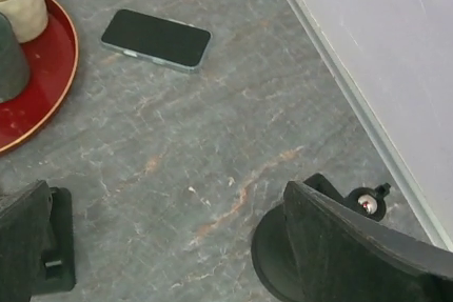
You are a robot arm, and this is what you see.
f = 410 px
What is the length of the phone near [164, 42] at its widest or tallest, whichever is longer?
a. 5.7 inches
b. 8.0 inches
a
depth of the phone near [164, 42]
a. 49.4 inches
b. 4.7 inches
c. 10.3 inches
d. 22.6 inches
d
